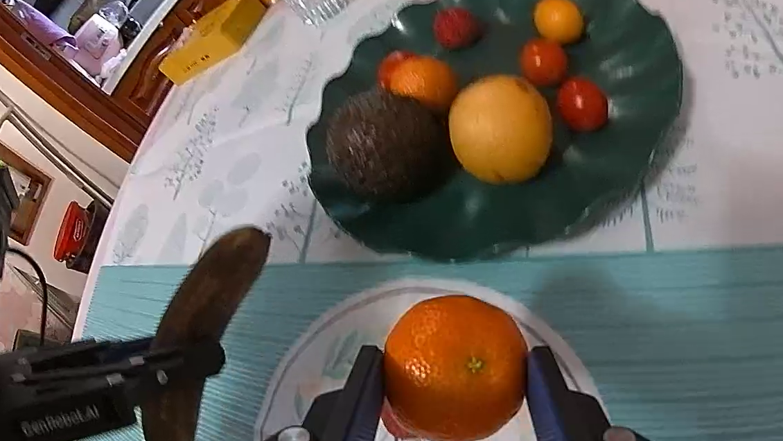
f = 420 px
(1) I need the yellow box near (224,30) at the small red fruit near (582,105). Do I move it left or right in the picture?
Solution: right
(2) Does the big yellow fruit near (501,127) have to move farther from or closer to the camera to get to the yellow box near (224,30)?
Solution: farther
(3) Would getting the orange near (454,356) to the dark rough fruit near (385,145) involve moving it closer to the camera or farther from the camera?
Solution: farther
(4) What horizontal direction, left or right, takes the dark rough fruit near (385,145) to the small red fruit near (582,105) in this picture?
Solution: right
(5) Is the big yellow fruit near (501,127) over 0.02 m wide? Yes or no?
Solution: yes
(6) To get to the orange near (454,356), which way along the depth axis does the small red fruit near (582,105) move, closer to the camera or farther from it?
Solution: closer
